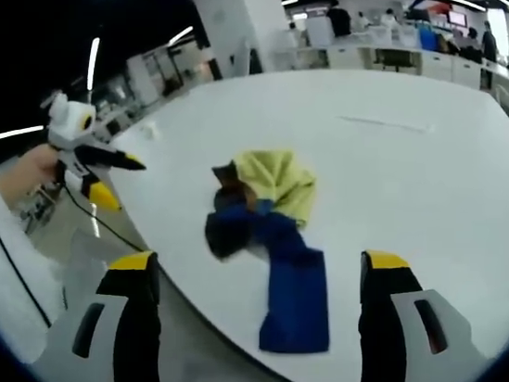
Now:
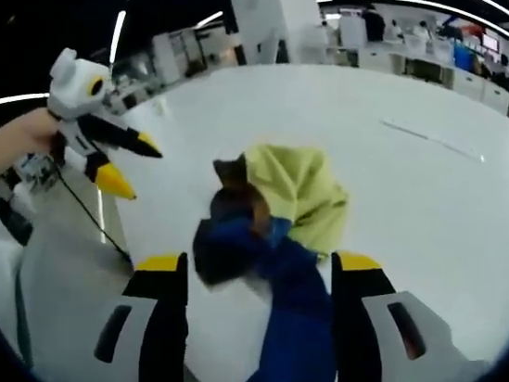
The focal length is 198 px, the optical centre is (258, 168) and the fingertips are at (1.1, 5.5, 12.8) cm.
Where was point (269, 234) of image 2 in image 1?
[258, 210]
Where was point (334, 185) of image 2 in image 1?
[302, 173]
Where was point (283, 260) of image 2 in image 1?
[272, 227]
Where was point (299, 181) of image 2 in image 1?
[275, 173]
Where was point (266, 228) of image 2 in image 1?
[256, 207]
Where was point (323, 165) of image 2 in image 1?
[292, 160]
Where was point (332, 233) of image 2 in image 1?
[304, 206]
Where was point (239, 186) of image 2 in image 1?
[233, 183]
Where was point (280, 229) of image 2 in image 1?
[266, 207]
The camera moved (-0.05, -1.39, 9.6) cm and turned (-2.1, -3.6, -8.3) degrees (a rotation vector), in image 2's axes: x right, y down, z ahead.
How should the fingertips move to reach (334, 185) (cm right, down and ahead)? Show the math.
In image 1: (302, 173)
Lens distortion: too large to triangulate
Estimated depth ≈ 24.1 cm
Right of the camera ≈ 9.8 cm
Down from the camera ≈ 2.2 cm
Offset = (right, down, depth) − fingertips = (9.8, 2.2, 24.1) − (1.1, 5.5, 12.8) = (8.7, -3.3, 11.3) cm
Between the fingers? no
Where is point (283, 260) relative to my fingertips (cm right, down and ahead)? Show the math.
In image 1: (272, 227)
Lens distortion: too large to triangulate
Estimated depth ≈ 16.6 cm
Right of the camera ≈ 2.3 cm
Down from the camera ≈ 8.4 cm
Offset = (right, down, depth) − fingertips = (2.3, 8.4, 16.6) − (1.1, 5.5, 12.8) = (1.2, 2.9, 3.8) cm
Between the fingers? no
